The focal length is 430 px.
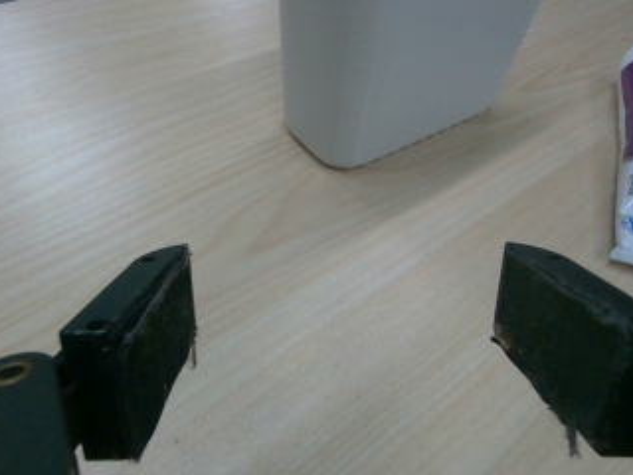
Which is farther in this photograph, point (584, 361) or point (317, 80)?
point (317, 80)

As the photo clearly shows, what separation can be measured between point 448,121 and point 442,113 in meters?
0.01

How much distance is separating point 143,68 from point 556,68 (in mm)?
324

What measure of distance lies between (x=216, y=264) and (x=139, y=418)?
0.453ft

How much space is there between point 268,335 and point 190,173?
0.365 ft

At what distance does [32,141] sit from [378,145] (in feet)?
0.67

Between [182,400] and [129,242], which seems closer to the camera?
[182,400]

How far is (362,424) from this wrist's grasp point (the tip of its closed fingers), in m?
0.08

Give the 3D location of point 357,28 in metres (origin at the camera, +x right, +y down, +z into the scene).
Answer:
(0.017, -0.089, 0.183)

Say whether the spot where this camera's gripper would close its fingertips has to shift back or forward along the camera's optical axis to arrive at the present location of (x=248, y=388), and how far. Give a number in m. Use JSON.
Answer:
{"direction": "forward", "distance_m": 0.055}

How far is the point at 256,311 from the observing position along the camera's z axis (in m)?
0.19

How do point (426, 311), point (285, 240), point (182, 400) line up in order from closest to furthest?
point (182, 400), point (426, 311), point (285, 240)

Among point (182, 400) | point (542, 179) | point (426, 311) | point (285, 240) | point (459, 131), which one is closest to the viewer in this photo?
point (182, 400)

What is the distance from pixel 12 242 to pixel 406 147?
0.22 metres

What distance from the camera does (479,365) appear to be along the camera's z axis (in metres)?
0.18

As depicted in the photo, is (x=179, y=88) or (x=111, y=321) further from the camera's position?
(x=179, y=88)

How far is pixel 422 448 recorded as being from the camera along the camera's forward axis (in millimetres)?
159

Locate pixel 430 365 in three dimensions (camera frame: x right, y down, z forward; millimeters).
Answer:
(48, 54, 180)

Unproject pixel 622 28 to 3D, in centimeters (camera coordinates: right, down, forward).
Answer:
(28.4, -19.4, 39.8)

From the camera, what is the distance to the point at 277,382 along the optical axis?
0.17 meters

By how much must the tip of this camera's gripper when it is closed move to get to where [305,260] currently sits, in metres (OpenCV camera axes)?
(-0.014, 0.004, 0.097)

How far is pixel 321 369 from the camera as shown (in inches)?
6.93

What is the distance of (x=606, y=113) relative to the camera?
311mm

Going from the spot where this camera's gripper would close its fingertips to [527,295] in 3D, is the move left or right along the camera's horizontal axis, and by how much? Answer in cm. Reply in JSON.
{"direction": "right", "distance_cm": 3.4}

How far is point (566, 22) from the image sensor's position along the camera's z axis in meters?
0.40

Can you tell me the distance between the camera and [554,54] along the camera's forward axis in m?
0.36

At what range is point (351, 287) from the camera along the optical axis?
0.20 metres
